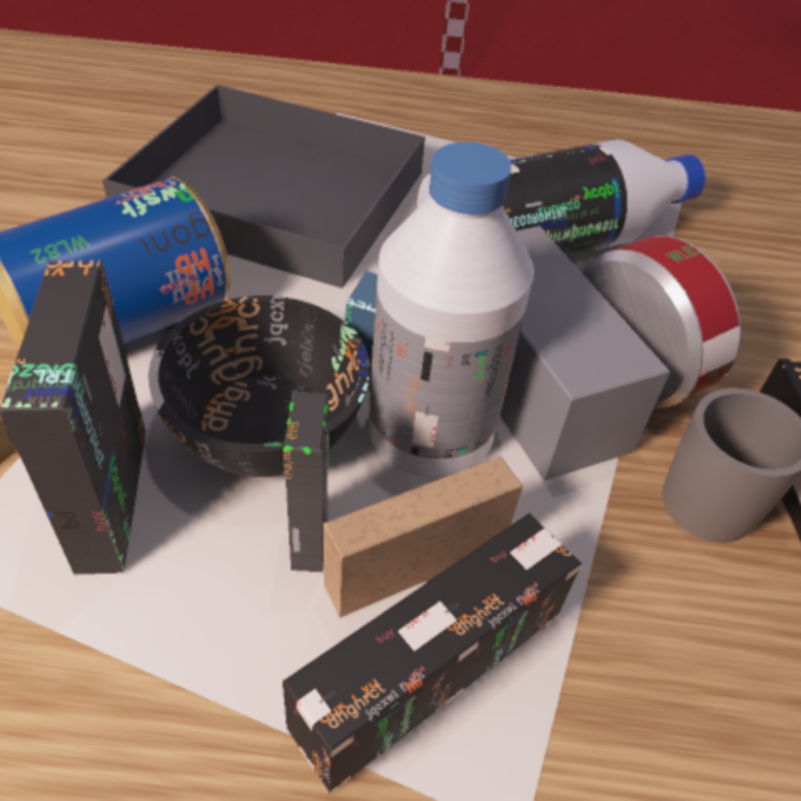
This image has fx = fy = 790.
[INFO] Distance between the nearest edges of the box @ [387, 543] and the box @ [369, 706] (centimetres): 1.0 centimetres
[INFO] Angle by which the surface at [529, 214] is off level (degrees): 55 deg
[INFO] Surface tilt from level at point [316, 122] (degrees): 90 deg
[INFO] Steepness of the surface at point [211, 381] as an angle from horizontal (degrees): 59 deg
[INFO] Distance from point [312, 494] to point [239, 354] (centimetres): 13.2 centimetres
